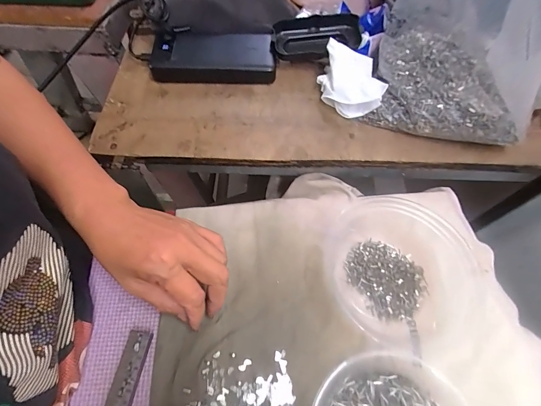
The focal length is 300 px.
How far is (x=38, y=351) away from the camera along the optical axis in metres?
0.198

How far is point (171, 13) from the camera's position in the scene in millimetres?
392

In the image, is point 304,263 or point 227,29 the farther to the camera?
point 227,29

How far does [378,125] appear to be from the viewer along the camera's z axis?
0.360m

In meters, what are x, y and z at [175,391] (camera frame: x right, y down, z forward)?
(-0.078, 0.154, 0.250)

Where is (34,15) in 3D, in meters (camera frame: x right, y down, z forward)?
(-0.402, -0.319, 0.518)

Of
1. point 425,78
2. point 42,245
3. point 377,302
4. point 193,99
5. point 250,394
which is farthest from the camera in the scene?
point 193,99

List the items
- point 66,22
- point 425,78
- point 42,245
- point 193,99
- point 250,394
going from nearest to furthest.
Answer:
point 42,245 → point 250,394 → point 425,78 → point 193,99 → point 66,22

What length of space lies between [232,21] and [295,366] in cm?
41.6

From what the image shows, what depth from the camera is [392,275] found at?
305 millimetres

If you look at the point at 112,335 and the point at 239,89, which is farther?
the point at 239,89

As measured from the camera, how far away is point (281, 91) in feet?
1.282

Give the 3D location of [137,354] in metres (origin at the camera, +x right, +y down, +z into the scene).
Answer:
(-0.112, 0.128, 0.256)

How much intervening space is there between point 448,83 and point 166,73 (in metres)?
0.325

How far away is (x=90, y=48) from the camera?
0.556m

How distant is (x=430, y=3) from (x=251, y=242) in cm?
31.9

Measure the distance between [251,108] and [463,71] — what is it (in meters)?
0.231

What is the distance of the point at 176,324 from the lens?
0.901 feet

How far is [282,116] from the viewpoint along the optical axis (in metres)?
0.367

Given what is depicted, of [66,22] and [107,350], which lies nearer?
[107,350]

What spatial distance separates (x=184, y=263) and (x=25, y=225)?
0.105m

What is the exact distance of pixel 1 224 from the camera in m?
0.182

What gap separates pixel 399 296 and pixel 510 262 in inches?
13.09
